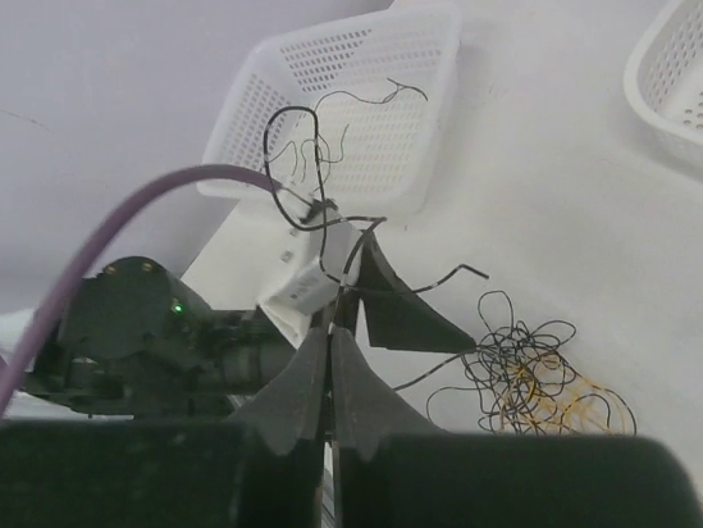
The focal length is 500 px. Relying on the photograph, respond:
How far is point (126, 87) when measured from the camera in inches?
26.27

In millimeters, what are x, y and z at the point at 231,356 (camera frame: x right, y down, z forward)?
(-70, 54, 287)

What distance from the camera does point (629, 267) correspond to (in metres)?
0.477

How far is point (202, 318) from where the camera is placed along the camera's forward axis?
27.2 cm

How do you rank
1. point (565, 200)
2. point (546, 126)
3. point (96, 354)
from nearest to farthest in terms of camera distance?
point (96, 354) → point (565, 200) → point (546, 126)

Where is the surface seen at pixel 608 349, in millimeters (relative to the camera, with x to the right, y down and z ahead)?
(235, 78, 459)

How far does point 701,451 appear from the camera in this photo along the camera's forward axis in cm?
40.0

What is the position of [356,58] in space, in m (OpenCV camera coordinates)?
(0.007, -0.289, 0.708)

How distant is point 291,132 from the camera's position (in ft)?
2.559

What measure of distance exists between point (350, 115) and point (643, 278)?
44.1 cm

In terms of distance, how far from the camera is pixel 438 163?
62.9cm

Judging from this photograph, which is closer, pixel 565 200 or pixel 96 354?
pixel 96 354

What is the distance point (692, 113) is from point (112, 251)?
76.9 cm

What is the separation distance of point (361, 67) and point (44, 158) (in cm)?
44.8

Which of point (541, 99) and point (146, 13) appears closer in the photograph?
point (541, 99)

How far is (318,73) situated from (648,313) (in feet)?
1.817

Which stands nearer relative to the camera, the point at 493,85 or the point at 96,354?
the point at 96,354

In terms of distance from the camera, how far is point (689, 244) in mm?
460

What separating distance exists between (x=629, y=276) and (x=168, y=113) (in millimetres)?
626

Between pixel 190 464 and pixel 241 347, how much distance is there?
10.43 inches

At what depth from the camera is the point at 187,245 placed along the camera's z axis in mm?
849

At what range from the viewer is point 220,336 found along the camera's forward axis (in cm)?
28.4

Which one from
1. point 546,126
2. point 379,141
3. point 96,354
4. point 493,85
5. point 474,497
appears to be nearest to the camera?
point 474,497
